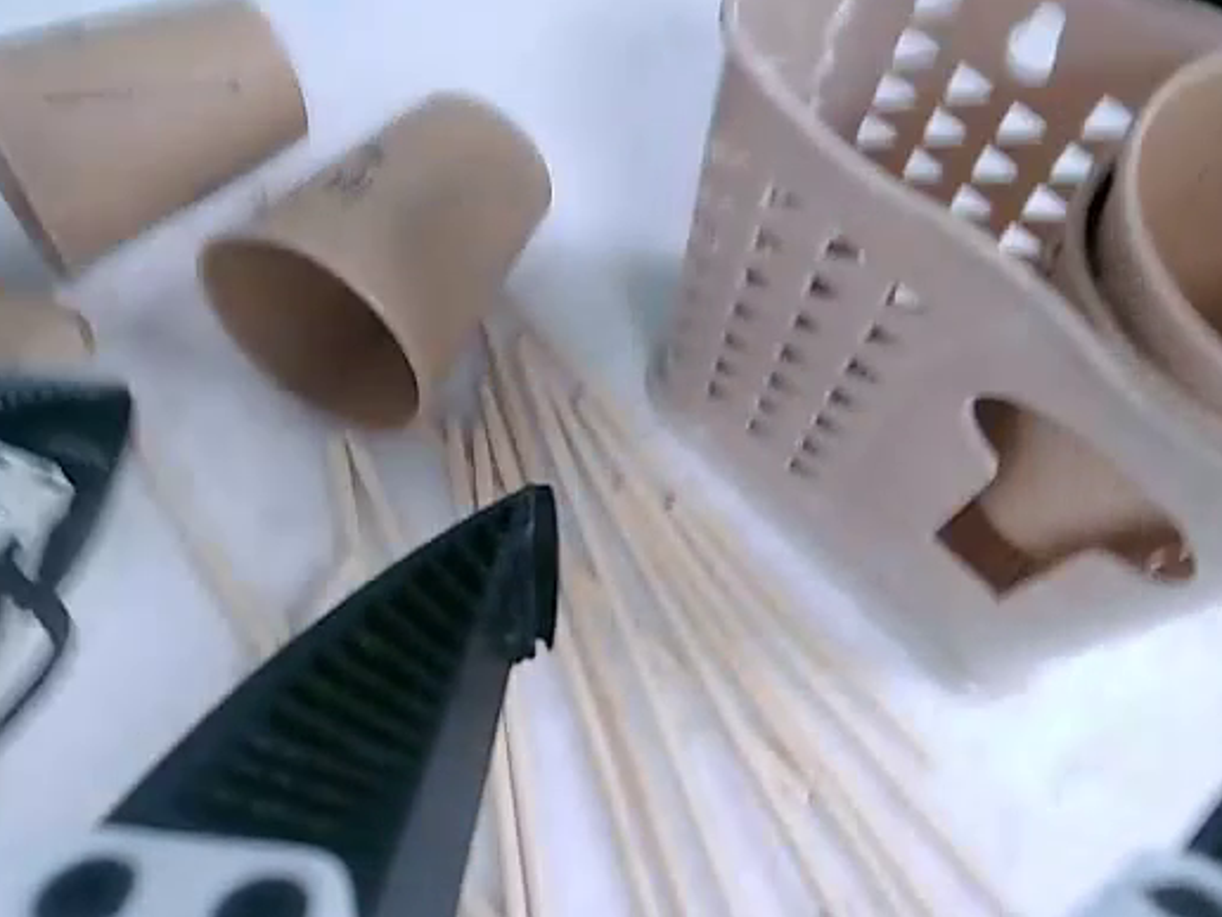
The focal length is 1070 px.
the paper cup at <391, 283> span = 0.103 m
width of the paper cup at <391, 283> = 0.061 m
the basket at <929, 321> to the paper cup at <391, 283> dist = 0.132 m
